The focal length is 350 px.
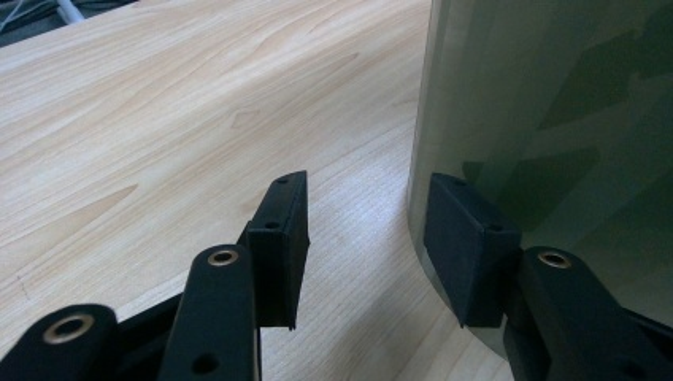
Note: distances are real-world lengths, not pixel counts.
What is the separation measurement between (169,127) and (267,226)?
168 mm

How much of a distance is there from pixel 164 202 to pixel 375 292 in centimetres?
11.8

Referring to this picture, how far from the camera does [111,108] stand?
0.732ft

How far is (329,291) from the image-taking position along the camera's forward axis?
15.4 cm

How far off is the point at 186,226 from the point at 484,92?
0.149 meters

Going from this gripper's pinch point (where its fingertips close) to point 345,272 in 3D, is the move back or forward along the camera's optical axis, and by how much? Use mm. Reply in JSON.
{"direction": "forward", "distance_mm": 45}

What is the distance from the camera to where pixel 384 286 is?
155 millimetres

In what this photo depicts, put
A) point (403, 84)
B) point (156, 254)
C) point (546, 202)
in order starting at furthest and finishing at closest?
point (403, 84)
point (156, 254)
point (546, 202)

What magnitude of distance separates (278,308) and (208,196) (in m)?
0.119

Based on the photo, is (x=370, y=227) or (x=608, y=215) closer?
(x=608, y=215)

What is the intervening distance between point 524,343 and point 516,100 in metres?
0.052

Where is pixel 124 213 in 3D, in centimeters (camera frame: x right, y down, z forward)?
(-11.0, 1.2, 17.7)

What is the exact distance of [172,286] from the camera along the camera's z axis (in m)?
0.155

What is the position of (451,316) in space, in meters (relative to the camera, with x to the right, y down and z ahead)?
(0.049, 0.054, 0.147)

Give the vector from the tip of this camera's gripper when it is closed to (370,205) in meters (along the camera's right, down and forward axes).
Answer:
(0.008, 0.000, 0.066)

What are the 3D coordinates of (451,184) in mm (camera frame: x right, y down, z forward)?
(32, -2, 97)

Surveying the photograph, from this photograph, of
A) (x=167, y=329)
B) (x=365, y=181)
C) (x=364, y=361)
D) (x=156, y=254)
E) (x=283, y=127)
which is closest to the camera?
(x=167, y=329)

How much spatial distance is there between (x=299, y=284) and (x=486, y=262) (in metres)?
0.046

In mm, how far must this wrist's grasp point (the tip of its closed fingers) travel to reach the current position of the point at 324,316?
59

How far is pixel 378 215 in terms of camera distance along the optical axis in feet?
0.580

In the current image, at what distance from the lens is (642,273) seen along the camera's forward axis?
87 millimetres

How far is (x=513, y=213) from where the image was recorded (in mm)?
98

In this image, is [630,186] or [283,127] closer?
[630,186]

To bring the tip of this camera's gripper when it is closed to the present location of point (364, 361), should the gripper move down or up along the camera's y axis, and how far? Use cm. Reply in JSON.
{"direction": "down", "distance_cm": 6.1}

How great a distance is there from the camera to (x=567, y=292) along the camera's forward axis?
6.1 cm

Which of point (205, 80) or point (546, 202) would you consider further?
point (205, 80)

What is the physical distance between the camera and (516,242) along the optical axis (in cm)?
7.4
